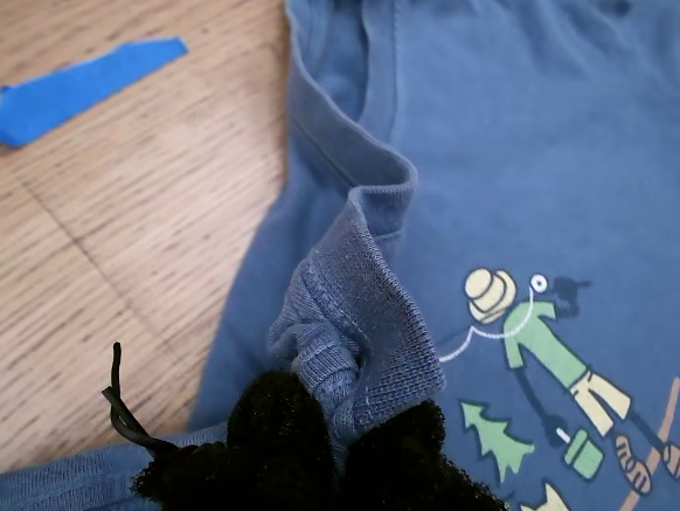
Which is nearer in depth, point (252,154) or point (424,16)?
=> point (252,154)
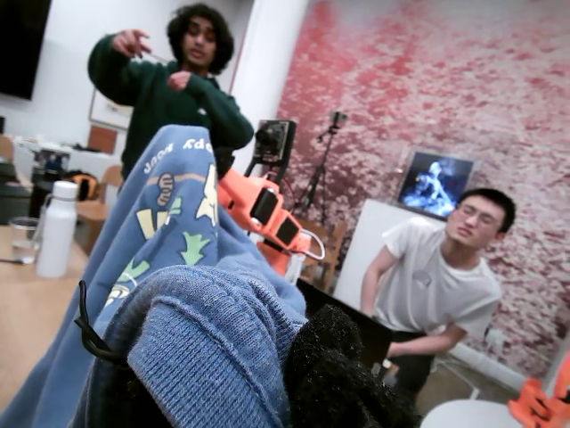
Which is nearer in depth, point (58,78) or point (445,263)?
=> point (445,263)
